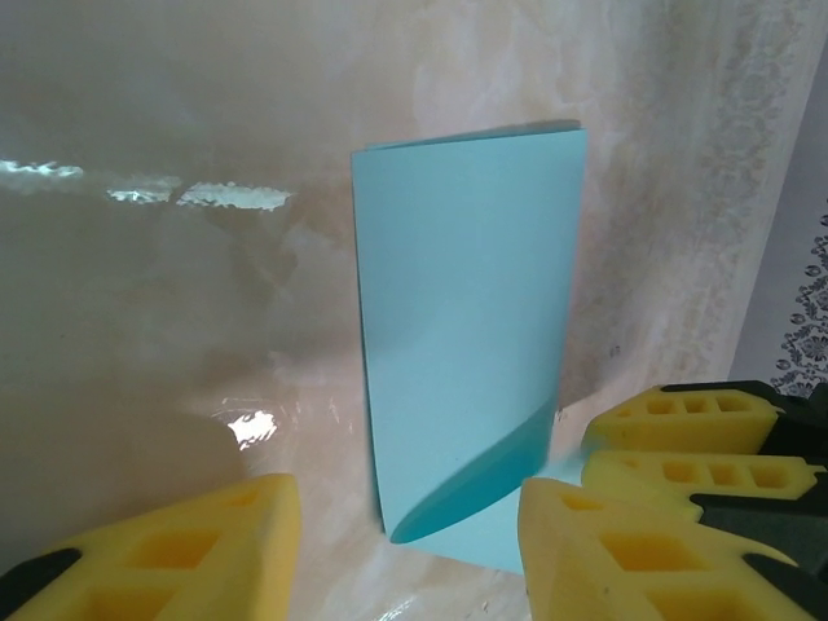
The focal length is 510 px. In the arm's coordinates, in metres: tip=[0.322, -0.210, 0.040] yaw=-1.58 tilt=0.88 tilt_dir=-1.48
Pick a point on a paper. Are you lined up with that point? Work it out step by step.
Paper: pixel (467, 219)
Spot straight below the gripper: (318, 446)
Error right in the image: about 0.050 m
Error up in the image: about 0.041 m
Image right, in the arm's axes = (cos(yaw), sin(yaw)) = (cos(-1.58), sin(-1.58)) = (-0.009, -1.000)
Image up, in the arm's axes = (-sin(yaw), cos(yaw)) = (1.000, -0.009)
Move = error right * image right + error up * image up = 0.050 * (-0.009, -1.000) + 0.041 * (1.000, -0.009) = (0.041, -0.050) m
Goal = tip + move = (0.322, -0.210) + (0.041, -0.050) = (0.363, -0.260) m
Distance to move = sqrt(0.041^2 + (-0.050)^2) = 0.065 m
Lined up (within 0.02 m)? 0.065 >= 0.02, so no
